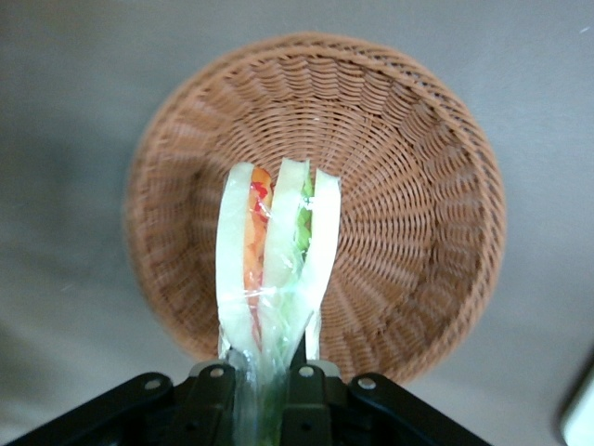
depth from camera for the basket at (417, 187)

~300 mm.

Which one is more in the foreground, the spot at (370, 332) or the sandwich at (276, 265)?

The sandwich at (276, 265).

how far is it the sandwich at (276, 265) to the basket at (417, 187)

~200 mm.

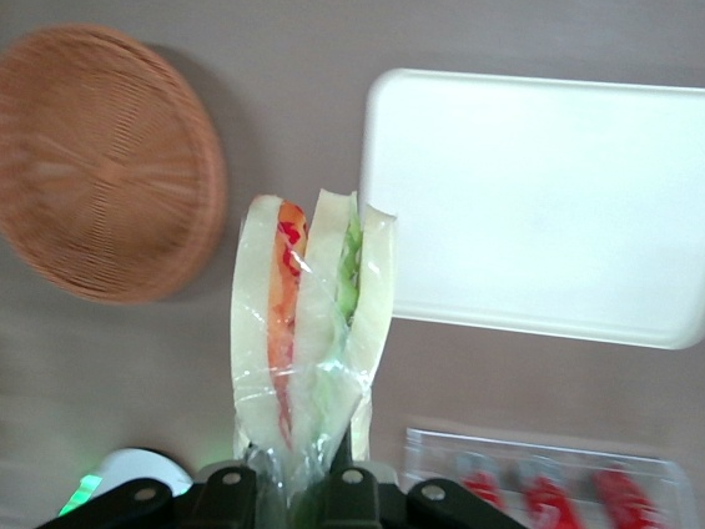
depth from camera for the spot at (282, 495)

~115 mm.

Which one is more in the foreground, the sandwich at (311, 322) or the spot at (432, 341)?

The sandwich at (311, 322).

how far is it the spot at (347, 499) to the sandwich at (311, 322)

~50 mm.

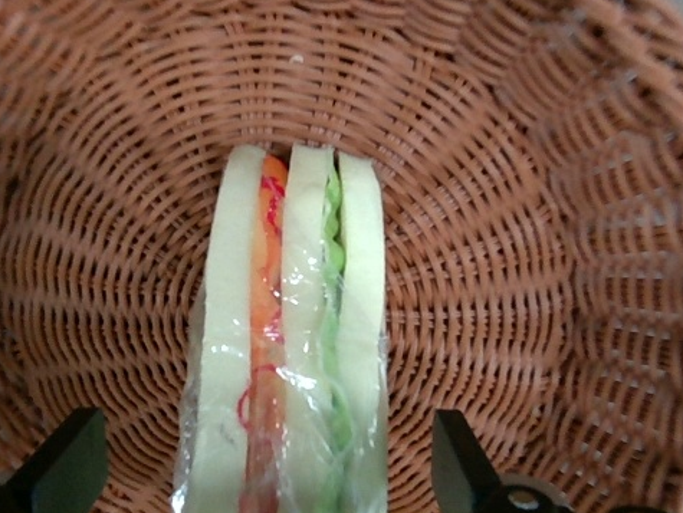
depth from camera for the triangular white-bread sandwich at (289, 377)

~140 mm.

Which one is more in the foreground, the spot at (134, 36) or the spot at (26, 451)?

The spot at (134, 36).

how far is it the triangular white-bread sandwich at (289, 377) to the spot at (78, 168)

~118 mm.

